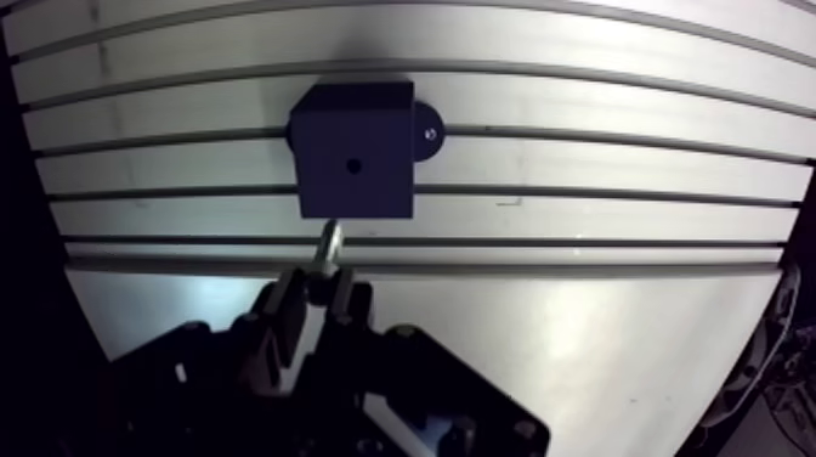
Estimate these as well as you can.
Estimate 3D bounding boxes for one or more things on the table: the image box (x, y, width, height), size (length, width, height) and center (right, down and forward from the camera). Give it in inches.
dark purple box: [289, 81, 125, 138], [3.0, 2.9, 2.8], [-1.3, -2.3, 12.4] in

